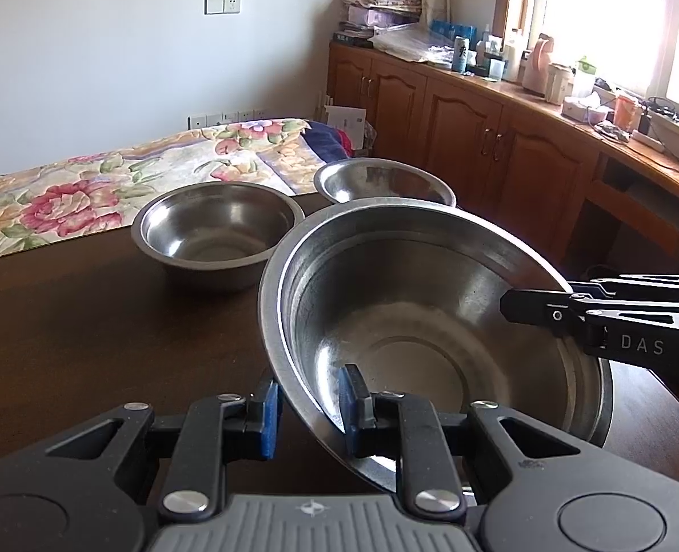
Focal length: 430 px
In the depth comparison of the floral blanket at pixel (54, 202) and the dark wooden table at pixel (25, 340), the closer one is the dark wooden table.
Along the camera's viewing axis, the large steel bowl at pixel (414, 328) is 209 mm out.
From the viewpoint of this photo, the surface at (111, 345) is 223 mm away.
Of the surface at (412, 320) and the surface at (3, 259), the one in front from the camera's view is the surface at (412, 320).
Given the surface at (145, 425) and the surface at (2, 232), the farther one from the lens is the surface at (2, 232).
